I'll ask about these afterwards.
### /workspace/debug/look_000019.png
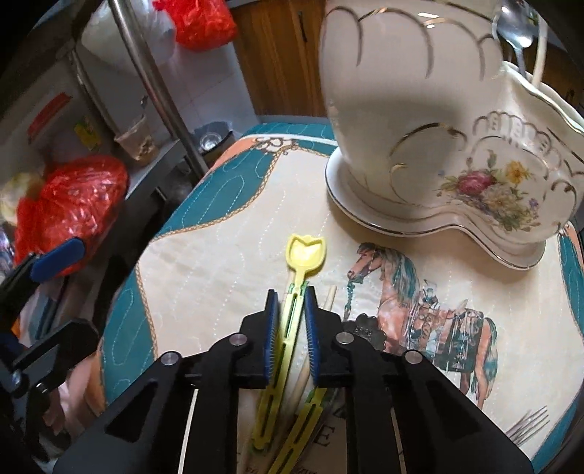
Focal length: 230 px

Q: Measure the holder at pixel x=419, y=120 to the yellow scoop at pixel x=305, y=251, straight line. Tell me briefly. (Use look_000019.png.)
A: Looks like 0.102 metres.
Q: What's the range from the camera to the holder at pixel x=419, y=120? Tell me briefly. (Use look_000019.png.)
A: Around 0.061 metres.
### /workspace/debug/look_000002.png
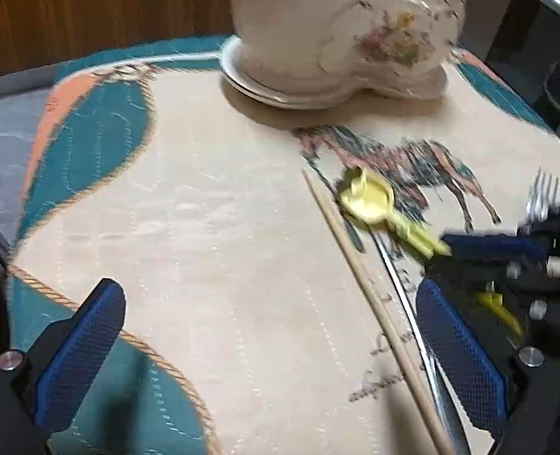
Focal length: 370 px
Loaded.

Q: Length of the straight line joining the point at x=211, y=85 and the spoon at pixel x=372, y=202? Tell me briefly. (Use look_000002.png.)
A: Roughly 0.143 metres in a straight line.
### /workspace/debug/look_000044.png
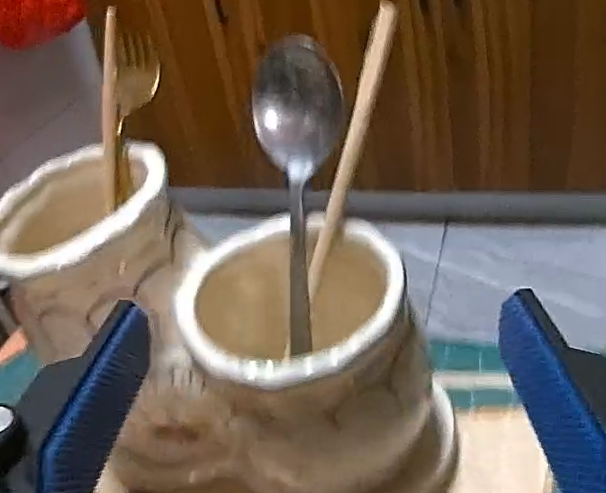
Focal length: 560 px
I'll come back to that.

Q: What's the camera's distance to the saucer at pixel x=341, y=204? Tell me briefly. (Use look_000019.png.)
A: Around 0.134 metres.
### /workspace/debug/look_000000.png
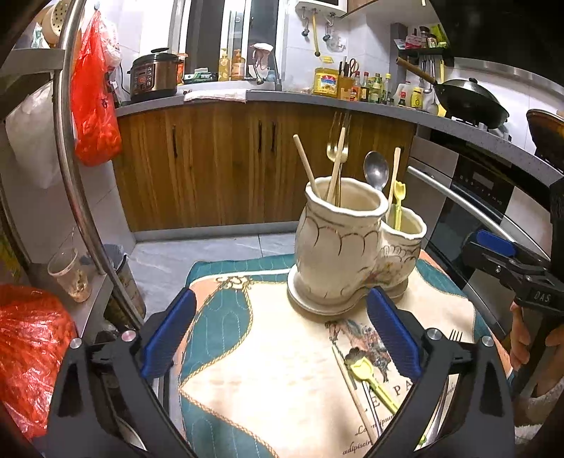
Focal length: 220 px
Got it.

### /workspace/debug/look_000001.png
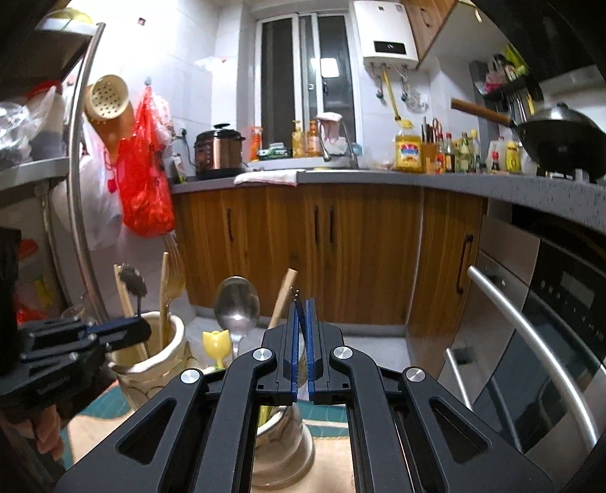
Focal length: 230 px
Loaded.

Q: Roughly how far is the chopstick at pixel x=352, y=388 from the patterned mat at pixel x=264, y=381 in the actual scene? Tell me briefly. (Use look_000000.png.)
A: Looks like 0.092 metres.
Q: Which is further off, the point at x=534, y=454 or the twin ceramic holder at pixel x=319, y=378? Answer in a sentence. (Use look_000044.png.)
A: The more distant is the point at x=534, y=454.
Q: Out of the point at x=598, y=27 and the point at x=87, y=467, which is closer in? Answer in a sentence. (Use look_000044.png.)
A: The point at x=87, y=467 is closest.
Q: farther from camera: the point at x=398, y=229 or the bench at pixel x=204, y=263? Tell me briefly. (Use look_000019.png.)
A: The bench at pixel x=204, y=263, by depth.
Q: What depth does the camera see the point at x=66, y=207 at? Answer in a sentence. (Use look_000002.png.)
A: I'd say 0.172 metres.
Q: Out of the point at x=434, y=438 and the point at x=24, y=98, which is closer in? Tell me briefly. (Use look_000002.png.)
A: The point at x=434, y=438, it seems.
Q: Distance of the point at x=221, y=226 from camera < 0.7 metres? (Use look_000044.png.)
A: no
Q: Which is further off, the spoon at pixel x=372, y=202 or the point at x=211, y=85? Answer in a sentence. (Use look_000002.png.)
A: That would be the point at x=211, y=85.
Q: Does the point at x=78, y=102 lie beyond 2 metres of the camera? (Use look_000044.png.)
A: no
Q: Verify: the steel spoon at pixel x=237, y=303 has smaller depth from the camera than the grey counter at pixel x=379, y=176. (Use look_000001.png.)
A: yes
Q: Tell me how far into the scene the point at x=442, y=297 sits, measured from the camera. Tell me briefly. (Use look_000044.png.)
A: 1.049 metres.
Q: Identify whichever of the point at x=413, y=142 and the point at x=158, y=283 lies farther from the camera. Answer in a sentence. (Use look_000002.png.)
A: The more distant is the point at x=413, y=142.
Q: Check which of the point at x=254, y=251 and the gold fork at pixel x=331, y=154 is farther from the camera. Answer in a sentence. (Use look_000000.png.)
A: The more distant is the point at x=254, y=251.
